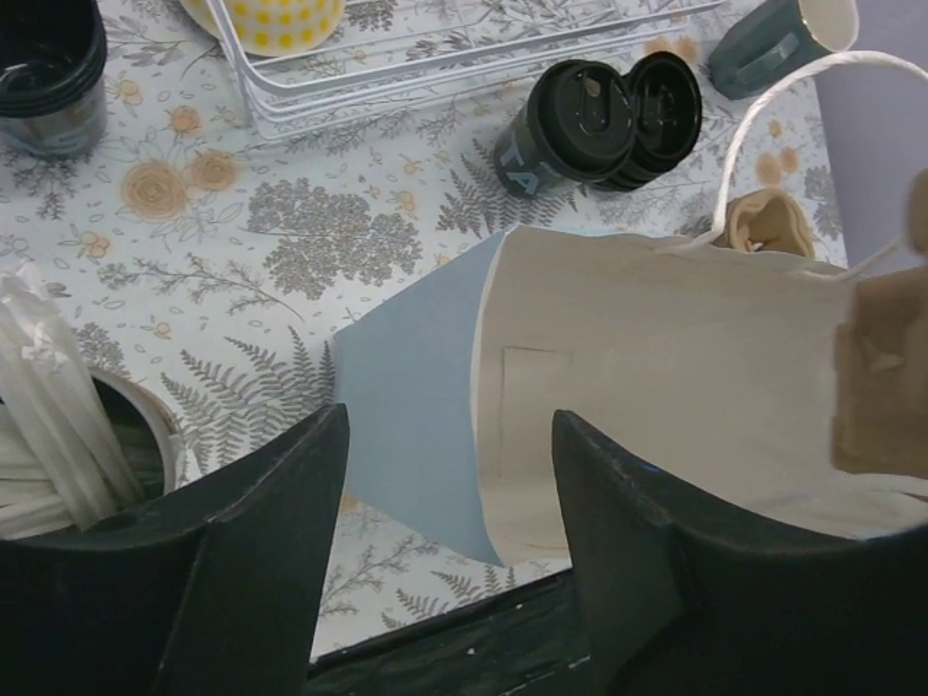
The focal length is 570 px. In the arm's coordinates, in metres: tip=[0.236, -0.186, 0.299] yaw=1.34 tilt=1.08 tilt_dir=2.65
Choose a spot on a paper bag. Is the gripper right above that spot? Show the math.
Paper bag: pixel (442, 441)
Where the gripper would land: (279, 430)
Offset right in the picture ≈ 0.021 m
Offset up in the picture ≈ -0.005 m
Picture right, in the arm's axes = (cos(yaw), sin(yaw)) = (cos(1.34), sin(1.34)) = (0.229, 0.973)
Picture up, in the arm's axes = (-sin(yaw), cos(yaw)) = (-0.973, 0.229)
Move = offset right × picture right + offset up × picture up = 0.021 × (0.229, 0.973) + (-0.005) × (-0.973, 0.229) = (0.010, 0.019) m
Target = tip + move = (0.236, -0.186) + (0.010, 0.019) = (0.246, -0.167) m
Length of the move = √(0.010² + 0.019²) = 0.021 m
Lined up (within 0.02 m)? 0.021 ≥ 0.02, so no
